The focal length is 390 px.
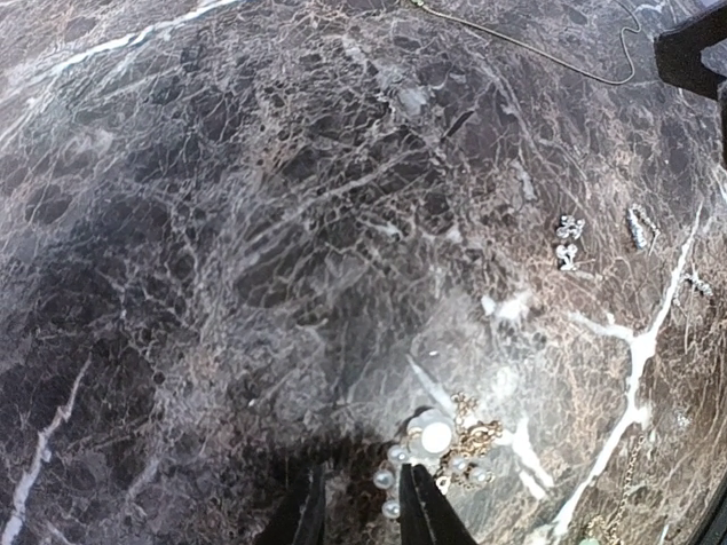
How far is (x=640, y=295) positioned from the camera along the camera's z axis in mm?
134

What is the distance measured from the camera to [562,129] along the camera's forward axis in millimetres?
142

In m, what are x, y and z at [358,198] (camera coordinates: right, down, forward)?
(-0.001, -0.023, 0.119)

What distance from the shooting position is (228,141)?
0.379 feet

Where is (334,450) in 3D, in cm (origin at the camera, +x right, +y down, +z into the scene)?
(-0.8, 5.0, 10.4)

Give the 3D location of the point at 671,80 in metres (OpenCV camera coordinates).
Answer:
(0.100, -0.062, 0.090)

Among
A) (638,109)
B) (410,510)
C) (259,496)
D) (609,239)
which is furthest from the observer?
(638,109)

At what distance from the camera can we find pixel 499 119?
0.446 feet

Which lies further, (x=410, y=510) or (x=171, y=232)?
(x=171, y=232)

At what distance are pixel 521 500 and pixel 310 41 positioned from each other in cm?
17.9

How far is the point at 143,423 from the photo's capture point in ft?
0.311

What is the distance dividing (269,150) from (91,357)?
0.085 metres

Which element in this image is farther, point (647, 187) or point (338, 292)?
point (647, 187)

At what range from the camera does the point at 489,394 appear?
11.4cm

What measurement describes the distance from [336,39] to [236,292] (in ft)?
0.329

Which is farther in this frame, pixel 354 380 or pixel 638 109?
pixel 638 109

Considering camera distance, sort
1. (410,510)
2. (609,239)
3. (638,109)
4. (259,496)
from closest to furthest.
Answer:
(410,510), (259,496), (609,239), (638,109)

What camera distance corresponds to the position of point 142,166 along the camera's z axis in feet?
0.358

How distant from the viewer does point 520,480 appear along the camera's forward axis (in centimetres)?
11.1

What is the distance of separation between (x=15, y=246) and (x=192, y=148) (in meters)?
0.072

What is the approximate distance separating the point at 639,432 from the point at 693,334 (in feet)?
0.187

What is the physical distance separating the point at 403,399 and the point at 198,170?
0.305 feet

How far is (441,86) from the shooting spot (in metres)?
0.134
